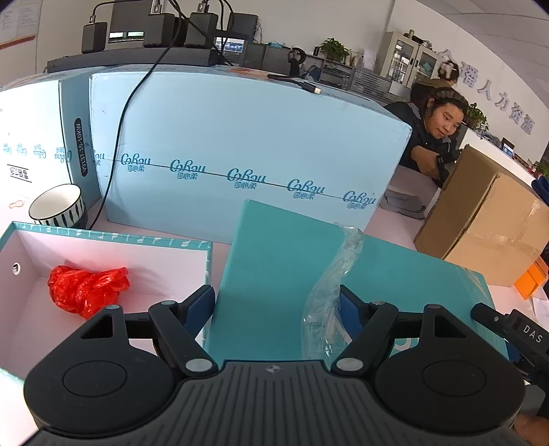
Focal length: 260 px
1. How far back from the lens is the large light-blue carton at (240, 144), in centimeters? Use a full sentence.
From the viewpoint of this photo, the large light-blue carton at (240, 144) is 32.1 cm away.
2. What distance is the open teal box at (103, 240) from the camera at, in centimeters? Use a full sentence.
Seen from the camera, the open teal box at (103, 240) lies at a depth of 25.4 cm.
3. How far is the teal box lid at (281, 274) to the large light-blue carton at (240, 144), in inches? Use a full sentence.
The distance of the teal box lid at (281, 274) from the large light-blue carton at (240, 144) is about 8.8 in.
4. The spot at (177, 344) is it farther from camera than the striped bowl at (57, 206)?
No
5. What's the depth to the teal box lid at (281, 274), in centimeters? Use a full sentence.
Seen from the camera, the teal box lid at (281, 274) lies at a depth of 15.3 cm.
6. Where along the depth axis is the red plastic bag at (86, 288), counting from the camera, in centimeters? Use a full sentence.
From the lens, the red plastic bag at (86, 288) is about 24.7 cm away.
